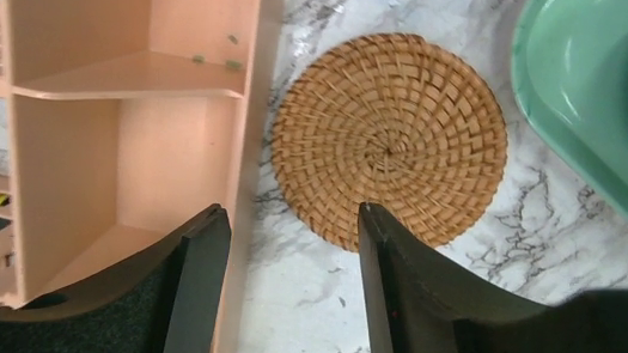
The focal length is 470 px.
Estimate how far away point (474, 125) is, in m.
0.207
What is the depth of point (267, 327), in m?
0.265
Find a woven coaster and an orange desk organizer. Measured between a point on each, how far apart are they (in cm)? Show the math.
Woven coaster: pixel (389, 122), depth ≈ 21.2 cm
Orange desk organizer: pixel (126, 41), depth ≈ 19.9 cm
Gap across the image ≈ 11.9 cm
Depth gap = 21.2 − 19.9 = 1.3 cm
Total distance = √(gap across the image² + depth gap²) = √(11.9² + 1.3²) = 12.0 cm
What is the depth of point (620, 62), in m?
0.191
